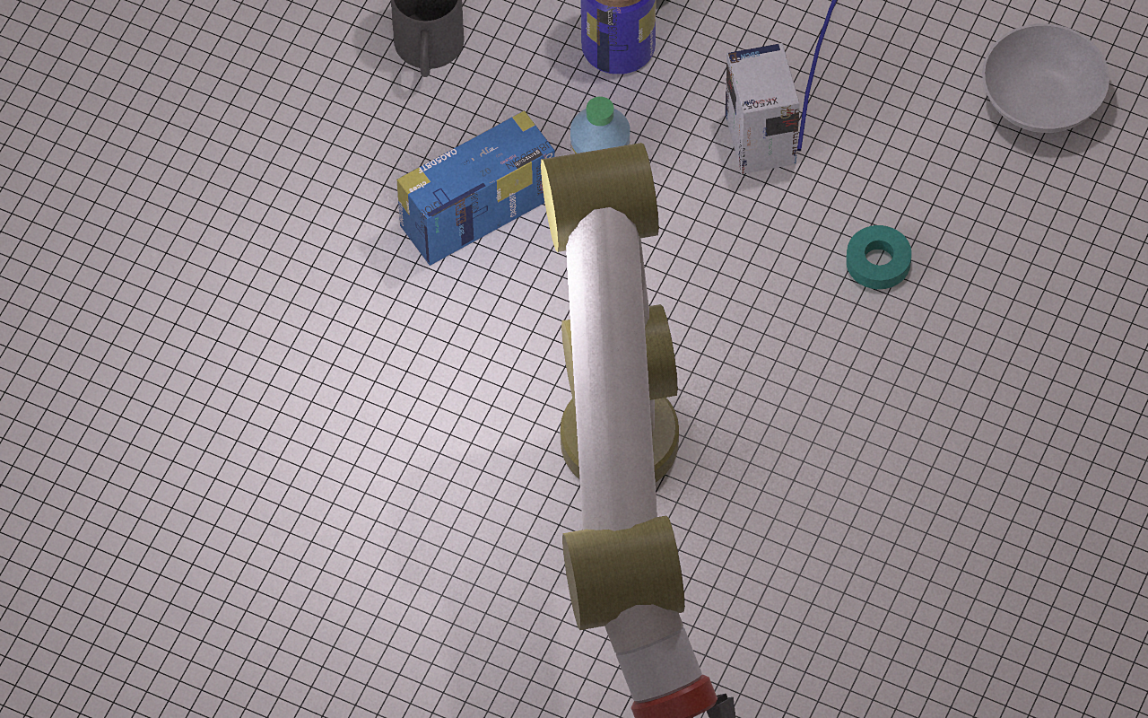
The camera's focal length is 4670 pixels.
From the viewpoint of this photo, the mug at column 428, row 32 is 5.2 metres away.
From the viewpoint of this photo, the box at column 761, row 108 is 5.1 metres away.
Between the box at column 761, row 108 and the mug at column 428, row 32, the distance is 0.4 metres.
